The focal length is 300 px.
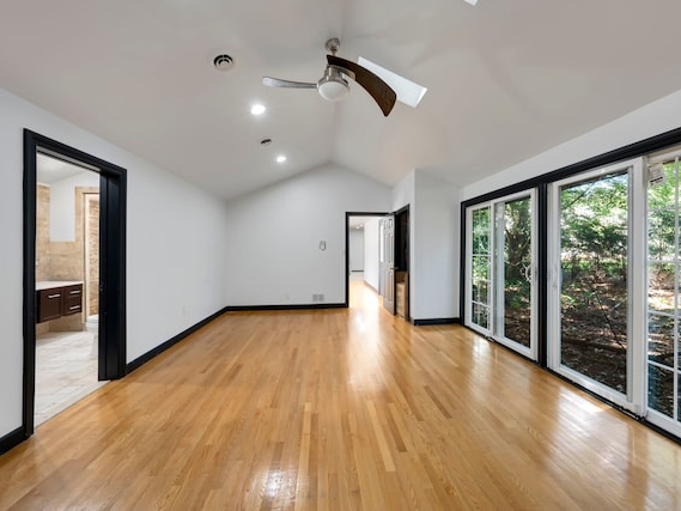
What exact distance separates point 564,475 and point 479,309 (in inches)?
124

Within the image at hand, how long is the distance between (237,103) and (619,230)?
373 centimetres

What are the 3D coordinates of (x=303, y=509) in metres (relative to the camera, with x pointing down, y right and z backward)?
(1.26, -0.18, -1.51)

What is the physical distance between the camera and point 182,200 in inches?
173

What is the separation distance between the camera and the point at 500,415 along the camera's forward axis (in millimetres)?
2340

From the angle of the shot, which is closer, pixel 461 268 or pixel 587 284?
pixel 587 284

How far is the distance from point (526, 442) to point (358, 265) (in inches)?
497

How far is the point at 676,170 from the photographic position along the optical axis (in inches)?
82.3

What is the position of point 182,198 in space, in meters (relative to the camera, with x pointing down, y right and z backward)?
(-0.82, -2.26, -4.40)

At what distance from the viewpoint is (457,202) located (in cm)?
514

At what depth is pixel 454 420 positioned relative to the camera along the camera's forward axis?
89.9 inches

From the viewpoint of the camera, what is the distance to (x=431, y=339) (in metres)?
4.34

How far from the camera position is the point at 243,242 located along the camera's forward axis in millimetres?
6414

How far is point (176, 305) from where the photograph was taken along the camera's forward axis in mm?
4251

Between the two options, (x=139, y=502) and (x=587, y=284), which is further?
(x=587, y=284)

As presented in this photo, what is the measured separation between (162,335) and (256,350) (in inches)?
46.7

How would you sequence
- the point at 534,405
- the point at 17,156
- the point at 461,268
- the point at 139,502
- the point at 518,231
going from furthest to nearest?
the point at 461,268 > the point at 518,231 > the point at 534,405 > the point at 17,156 > the point at 139,502

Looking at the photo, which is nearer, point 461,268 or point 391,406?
point 391,406

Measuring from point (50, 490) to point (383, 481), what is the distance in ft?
5.86

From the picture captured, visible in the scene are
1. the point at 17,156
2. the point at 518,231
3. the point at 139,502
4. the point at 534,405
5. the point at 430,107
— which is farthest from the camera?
the point at 518,231

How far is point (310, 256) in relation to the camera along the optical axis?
6539 millimetres

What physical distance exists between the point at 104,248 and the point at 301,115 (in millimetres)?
2623

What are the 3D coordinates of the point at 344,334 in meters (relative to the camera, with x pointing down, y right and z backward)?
(1.21, 0.06, -4.66)
